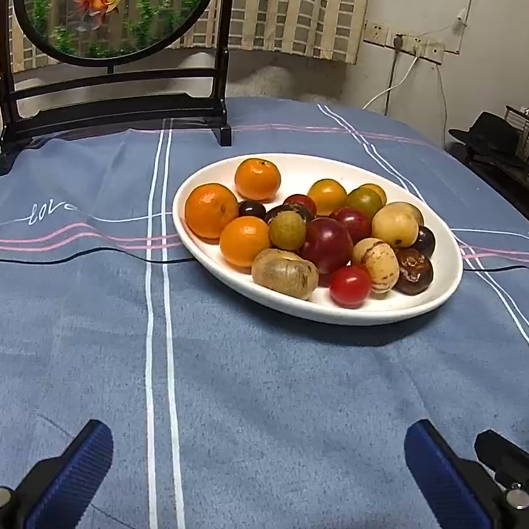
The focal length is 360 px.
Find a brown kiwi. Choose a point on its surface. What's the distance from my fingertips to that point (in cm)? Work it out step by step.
Where the fingertips would meet: at (256, 413), depth ≈ 13.1 cm
Brown kiwi: at (284, 273), depth ≈ 22.1 cm
Ahead = object depth - fingertip depth = 22.1 - 13.1 = 9.0 cm
Right of the fingertips ≈ 1.7 cm
Down from the fingertips ≈ -6.2 cm
Straight-line distance = sqrt(ahead^2 + right^2 + down^2) = sqrt(9.0^2 + 1.7^2 + (-6.2)^2) = 11.1 cm
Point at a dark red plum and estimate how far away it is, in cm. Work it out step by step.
Position in the image: (325, 238)
Edges: (308, 224), (345, 265)
Apparent size = sqrt((345 - 308)^2 + (265 - 224)^2) = 55 px
True size ≈ 3.9 cm
Distance = focal length * true size / apparent size = 360 * 3.9 / 55 = 25.5 cm
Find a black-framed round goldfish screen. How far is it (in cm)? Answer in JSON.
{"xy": [116, 57], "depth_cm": 40.0}
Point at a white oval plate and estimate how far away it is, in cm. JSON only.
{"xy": [443, 293], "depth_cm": 24.0}
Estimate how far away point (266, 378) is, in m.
0.21
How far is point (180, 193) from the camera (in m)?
0.29
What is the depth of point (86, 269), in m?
0.26
